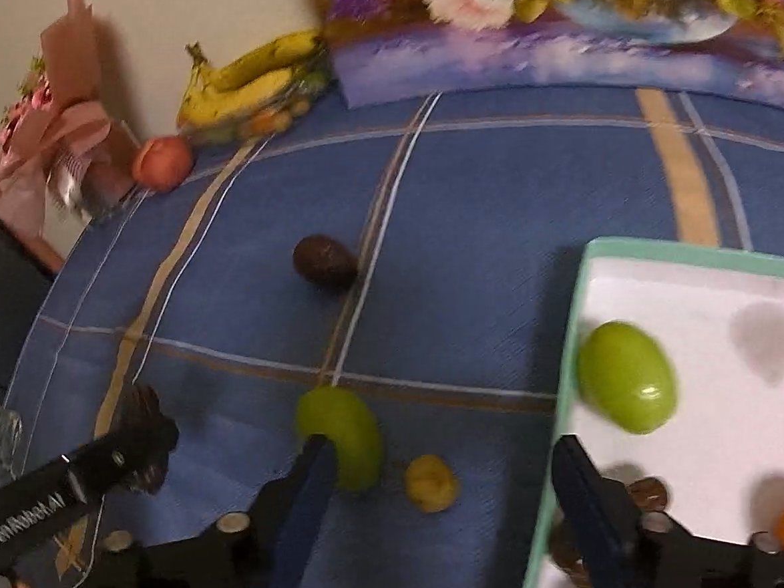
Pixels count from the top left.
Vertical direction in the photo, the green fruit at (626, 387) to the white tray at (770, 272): up.
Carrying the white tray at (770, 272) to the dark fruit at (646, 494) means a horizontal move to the left in the frame.
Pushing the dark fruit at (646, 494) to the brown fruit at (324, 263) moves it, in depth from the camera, farther
